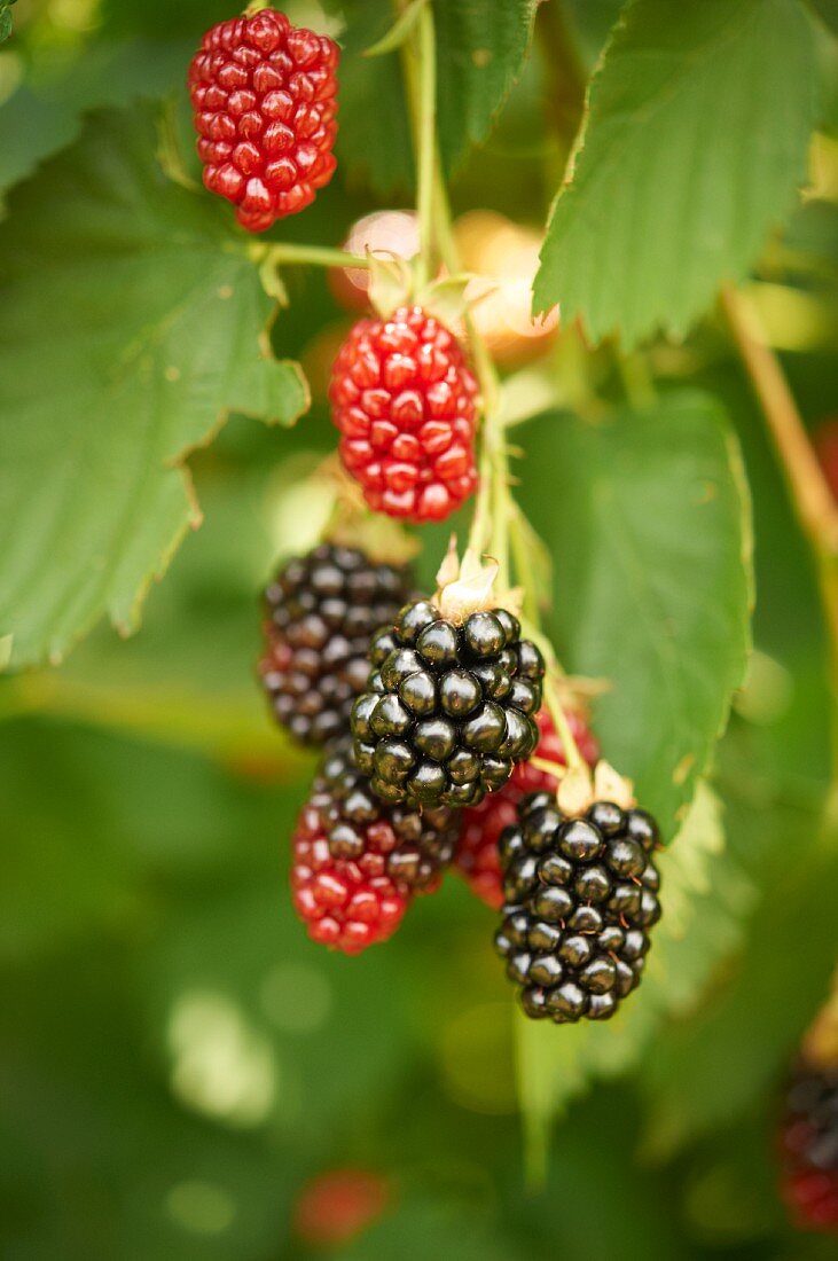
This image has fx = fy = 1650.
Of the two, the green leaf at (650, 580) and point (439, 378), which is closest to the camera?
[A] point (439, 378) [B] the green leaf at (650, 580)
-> [A] point (439, 378)
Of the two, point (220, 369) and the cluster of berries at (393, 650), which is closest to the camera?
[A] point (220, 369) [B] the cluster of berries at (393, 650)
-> [B] the cluster of berries at (393, 650)
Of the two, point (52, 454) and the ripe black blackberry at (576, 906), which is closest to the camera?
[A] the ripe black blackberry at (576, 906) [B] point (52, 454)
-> [A] the ripe black blackberry at (576, 906)
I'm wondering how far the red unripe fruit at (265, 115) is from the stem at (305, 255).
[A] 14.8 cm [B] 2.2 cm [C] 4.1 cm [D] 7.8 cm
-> [B] 2.2 cm
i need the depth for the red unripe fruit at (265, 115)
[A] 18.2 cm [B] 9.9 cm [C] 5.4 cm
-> [A] 18.2 cm
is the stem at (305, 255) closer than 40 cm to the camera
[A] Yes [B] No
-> [A] Yes
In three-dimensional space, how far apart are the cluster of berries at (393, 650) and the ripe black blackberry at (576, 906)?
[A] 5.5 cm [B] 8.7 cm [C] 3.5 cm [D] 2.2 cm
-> [C] 3.5 cm
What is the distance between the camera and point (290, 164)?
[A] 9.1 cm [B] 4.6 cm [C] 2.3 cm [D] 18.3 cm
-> [D] 18.3 cm
